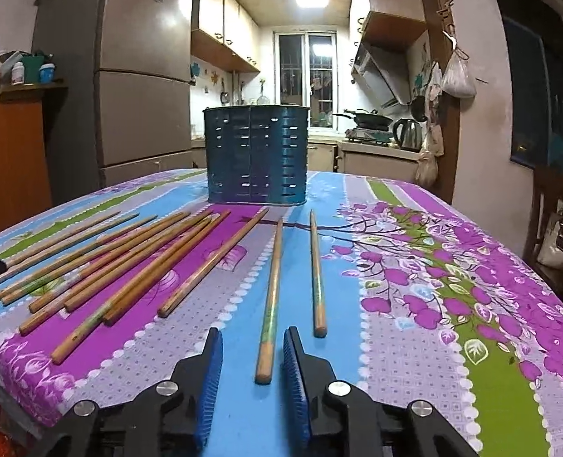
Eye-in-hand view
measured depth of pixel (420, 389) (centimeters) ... 9.9
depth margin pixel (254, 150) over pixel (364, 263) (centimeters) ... 15.1
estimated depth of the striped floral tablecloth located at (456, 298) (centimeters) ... 17.0
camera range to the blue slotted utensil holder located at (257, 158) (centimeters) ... 37.5
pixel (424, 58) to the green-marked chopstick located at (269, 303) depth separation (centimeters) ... 126.6
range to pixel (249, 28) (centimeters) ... 256.9
